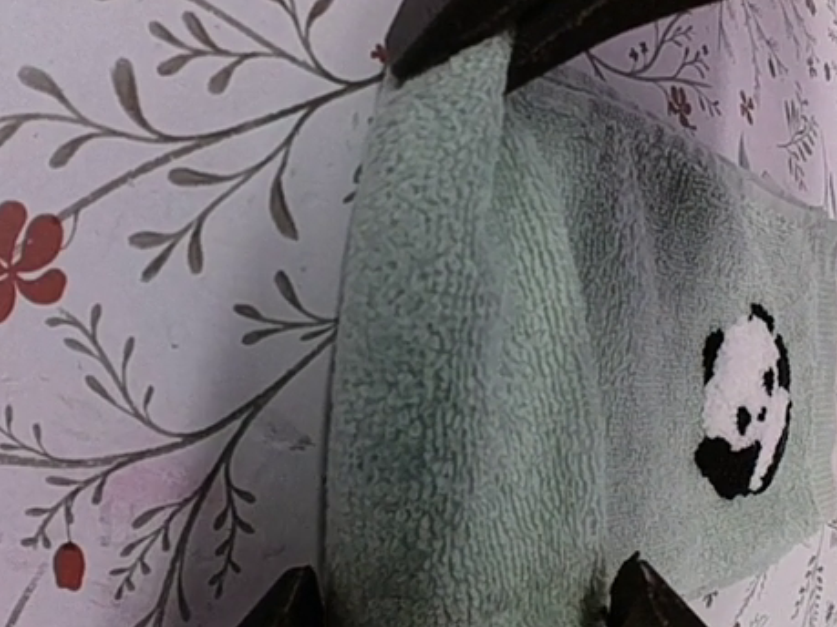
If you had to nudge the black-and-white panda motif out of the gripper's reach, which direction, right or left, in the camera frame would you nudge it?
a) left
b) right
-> b
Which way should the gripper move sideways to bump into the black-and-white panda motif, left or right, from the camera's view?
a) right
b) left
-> a
